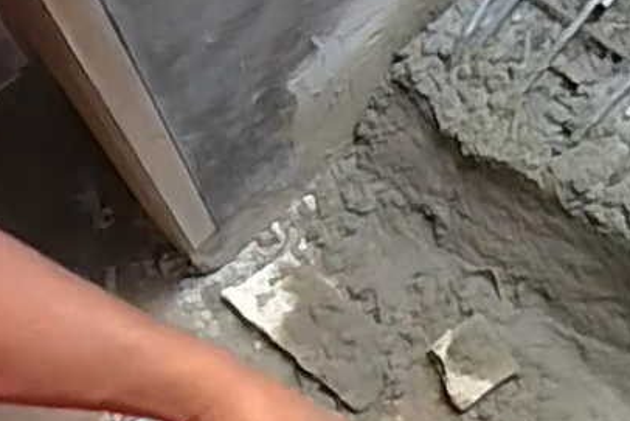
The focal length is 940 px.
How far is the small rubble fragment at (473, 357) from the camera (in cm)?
141.0
